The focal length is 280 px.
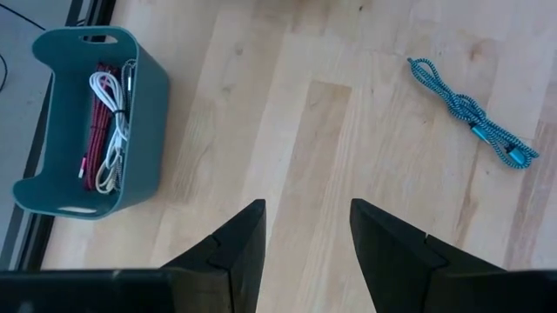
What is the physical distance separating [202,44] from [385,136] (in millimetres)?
256

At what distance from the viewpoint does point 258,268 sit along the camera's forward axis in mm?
88

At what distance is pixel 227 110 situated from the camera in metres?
0.350

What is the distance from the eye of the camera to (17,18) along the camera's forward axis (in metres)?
1.529

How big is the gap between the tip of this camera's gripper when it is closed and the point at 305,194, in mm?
215

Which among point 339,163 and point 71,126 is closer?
point 339,163

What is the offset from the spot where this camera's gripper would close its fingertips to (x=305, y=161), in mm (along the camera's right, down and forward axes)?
(19, -17, 216)

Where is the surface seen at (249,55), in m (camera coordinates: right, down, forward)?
(-0.039, -0.130, 0.349)

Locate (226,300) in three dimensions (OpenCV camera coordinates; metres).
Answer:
(-0.011, 0.029, 0.057)

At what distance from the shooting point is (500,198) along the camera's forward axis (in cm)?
28.3

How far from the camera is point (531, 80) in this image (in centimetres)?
28.5

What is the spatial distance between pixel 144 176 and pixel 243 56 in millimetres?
186

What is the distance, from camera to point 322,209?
1.043 ft

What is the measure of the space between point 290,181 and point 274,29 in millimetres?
187

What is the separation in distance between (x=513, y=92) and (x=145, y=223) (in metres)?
0.446

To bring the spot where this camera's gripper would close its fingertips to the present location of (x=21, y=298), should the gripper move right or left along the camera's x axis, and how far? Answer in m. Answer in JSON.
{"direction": "left", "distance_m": 0.043}

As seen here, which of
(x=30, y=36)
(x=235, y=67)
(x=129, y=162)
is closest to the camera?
(x=129, y=162)

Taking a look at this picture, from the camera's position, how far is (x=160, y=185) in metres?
0.361

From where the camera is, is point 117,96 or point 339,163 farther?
point 117,96

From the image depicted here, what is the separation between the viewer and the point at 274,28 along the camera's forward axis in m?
0.345

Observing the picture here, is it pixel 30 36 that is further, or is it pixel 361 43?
pixel 30 36

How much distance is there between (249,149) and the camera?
1.117 ft

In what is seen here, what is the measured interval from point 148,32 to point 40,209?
0.253m

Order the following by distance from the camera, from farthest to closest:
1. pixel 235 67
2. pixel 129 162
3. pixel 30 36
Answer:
pixel 30 36 > pixel 235 67 > pixel 129 162

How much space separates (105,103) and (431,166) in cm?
37.9

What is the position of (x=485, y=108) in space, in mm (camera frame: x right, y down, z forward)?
(214, -54, 291)

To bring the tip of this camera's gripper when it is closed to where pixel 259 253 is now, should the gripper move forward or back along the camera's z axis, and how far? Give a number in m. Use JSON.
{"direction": "back", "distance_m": 0.020}
